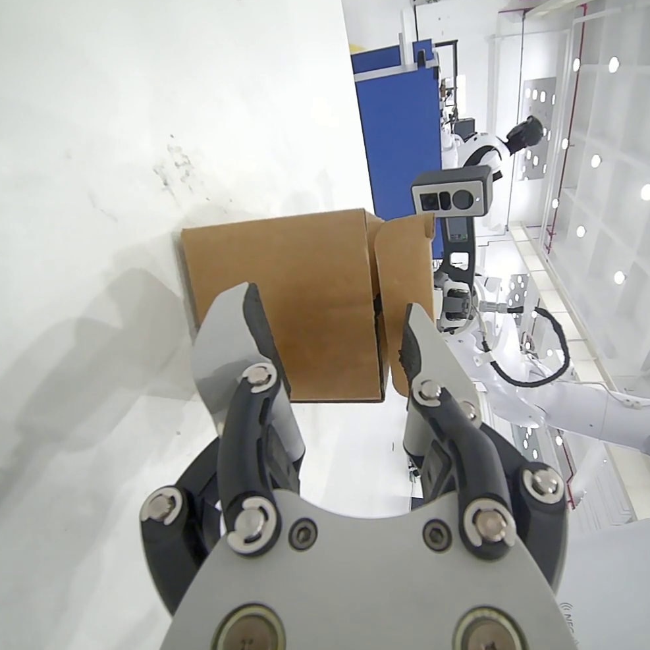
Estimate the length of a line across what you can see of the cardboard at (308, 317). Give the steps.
Actual size ≈ 8.3 cm
Edges: (308, 215), (308, 401)
Apparent size = 401 − 215 = 186 px
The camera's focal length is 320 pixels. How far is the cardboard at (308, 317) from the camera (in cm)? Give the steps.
Distance = focal length × actual size / apparent size = 320 × 8.3 / 186 = 14.3 cm
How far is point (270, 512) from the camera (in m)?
0.06
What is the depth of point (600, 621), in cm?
29.0
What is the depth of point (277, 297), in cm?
13.5
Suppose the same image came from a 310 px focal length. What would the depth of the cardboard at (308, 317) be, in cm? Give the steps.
Distance = focal length × actual size / apparent size = 310 × 8.3 / 186 = 13.8 cm
